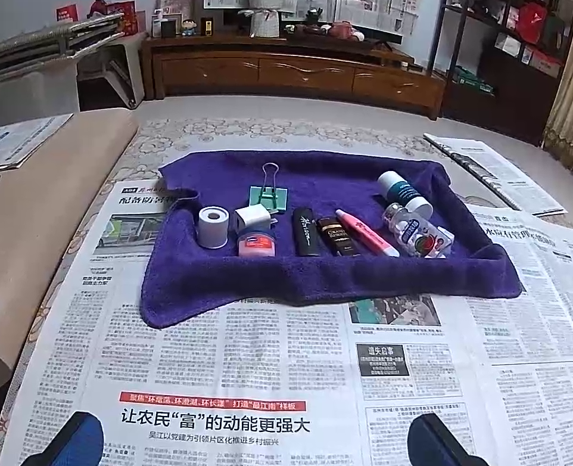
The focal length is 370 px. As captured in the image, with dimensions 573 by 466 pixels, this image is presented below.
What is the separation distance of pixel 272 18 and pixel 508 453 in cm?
218.9

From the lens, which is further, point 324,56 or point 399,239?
point 324,56

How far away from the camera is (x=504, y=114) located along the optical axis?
2299 mm

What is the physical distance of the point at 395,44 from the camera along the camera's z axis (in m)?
2.115

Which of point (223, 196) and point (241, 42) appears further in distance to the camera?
point (241, 42)

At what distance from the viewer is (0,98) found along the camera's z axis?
1.078 m

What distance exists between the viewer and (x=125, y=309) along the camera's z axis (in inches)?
11.24

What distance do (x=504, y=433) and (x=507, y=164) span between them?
63.2cm

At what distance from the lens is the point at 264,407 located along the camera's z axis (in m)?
0.232

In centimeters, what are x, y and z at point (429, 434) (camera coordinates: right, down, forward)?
(4.3, 5.5, 8.8)

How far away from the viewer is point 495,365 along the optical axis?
0.913ft

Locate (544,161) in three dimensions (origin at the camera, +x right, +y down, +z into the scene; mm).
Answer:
(1898, -639, 2199)

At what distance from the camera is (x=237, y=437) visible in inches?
8.31

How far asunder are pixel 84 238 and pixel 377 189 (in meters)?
0.351

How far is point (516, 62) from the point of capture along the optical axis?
6.791 ft

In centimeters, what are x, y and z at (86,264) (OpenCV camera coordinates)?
(-19.9, 2.4, 32.7)

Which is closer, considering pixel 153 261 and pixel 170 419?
pixel 170 419

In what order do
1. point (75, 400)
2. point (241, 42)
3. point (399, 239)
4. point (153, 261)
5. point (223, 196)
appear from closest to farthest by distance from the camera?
point (75, 400), point (153, 261), point (399, 239), point (223, 196), point (241, 42)

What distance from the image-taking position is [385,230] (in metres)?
0.404

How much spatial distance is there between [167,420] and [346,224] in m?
0.264

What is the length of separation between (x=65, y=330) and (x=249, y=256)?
175mm

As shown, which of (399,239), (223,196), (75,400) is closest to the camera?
(75,400)

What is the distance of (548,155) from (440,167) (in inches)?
107.36
